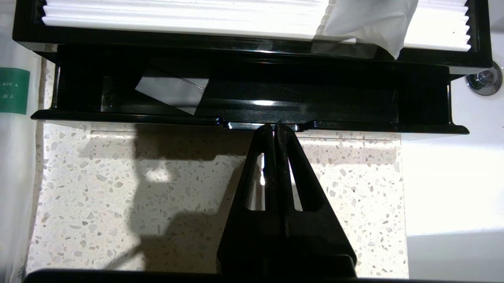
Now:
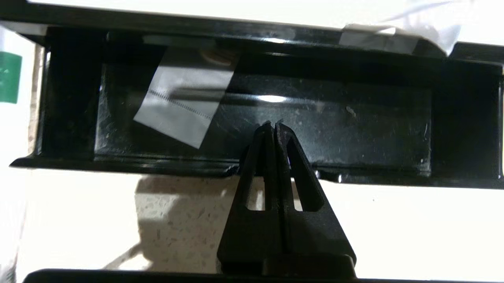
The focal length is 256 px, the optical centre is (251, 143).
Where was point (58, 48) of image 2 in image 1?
[66, 62]
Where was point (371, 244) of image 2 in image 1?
[355, 231]
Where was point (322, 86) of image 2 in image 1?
[302, 89]
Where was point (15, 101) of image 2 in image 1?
[24, 112]
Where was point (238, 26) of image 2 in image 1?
[224, 40]
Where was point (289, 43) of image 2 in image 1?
[268, 52]
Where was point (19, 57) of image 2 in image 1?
[28, 72]
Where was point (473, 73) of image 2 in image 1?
[428, 73]
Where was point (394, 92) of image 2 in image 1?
[368, 93]
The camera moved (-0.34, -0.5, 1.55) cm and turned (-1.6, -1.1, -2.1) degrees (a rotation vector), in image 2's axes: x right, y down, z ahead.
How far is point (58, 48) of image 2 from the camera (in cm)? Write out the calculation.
In image 1: (66, 62)
Lens distortion: small
With the camera's turn undone = (66, 62) rotated by (1.6, 1.1, 2.1) degrees = (75, 49)
Disparity in x = 75 - 58 = 17 px
Pixels from centre = 75 - 251 = -176 px
Depth = (focal length * move right - pixels from centre * move ahead) / disparity = (256 * (-0.34) - (-176) * 1.55) / 17 = (-87.04 - (-272.8)) / 17 = 185.76 / 17 = 10.9 cm
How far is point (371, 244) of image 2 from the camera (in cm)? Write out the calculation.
In image 1: (355, 231)
Lens distortion: small
With the camera's turn undone = (355, 231) rotated by (1.6, 1.1, 2.1) degrees = (357, 228)
Disparity in y = 228 - 244 = -16 px
Pixels from centre = 228 - 143 = 85 px
Depth = (focal length * move down - pixels from centre * move ahead) / disparity = (256 * (-0.5) - 85 * 1.55) / (-16) = (-128 - 131.75) / (-16) = -259.75 / (-16) = 16.2 cm
